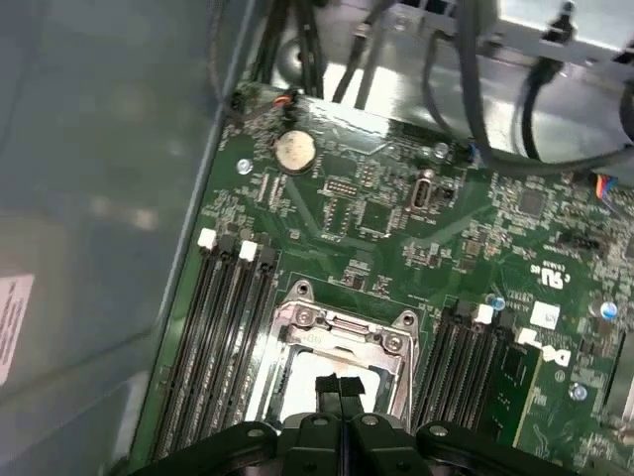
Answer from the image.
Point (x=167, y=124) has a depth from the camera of 150 mm.
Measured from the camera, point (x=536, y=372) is 167 mm away.
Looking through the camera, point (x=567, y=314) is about 199 mm away.
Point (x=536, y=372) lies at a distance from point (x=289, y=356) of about 113 mm.
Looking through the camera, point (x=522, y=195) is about 200 mm away.
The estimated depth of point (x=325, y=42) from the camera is 219 mm.
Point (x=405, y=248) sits 201 mm from the camera.
